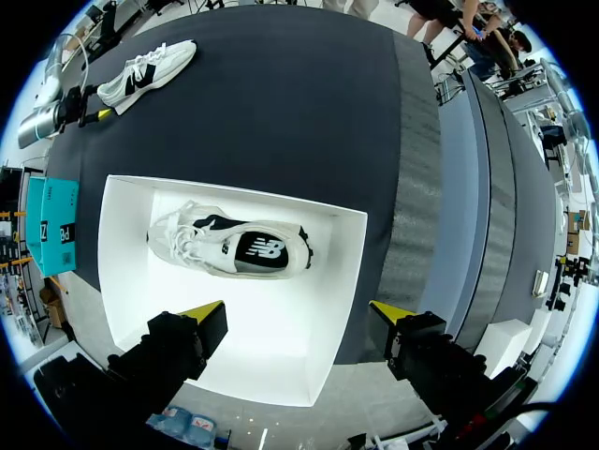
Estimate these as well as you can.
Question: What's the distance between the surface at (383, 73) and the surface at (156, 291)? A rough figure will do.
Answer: Around 0.73 metres, point to point.

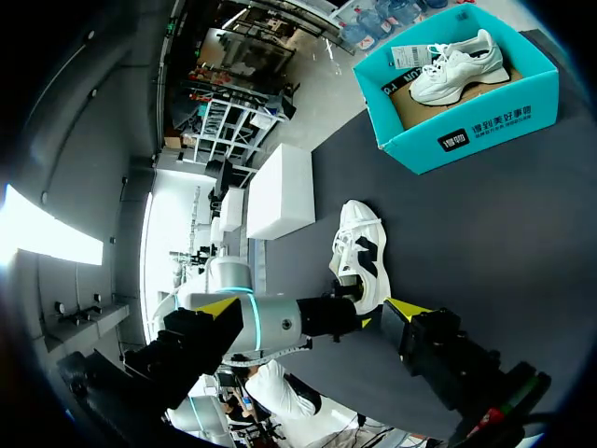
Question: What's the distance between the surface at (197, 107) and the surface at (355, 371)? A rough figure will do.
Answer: Around 3.75 metres, point to point.

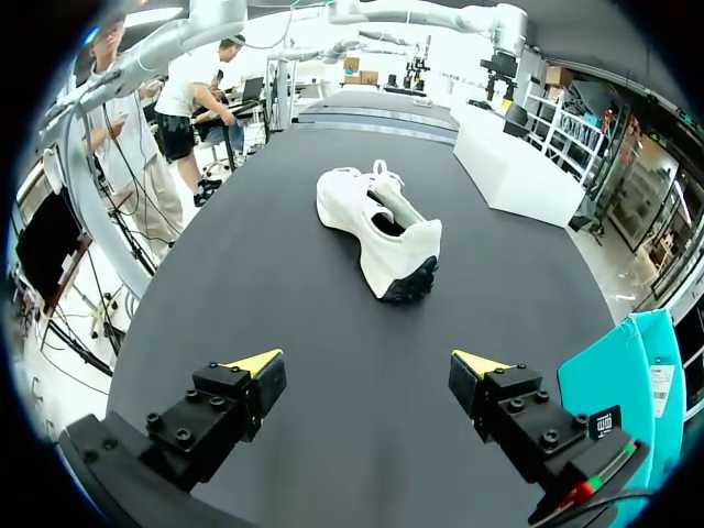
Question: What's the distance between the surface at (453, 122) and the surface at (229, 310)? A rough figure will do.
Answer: Around 1.60 metres, point to point.

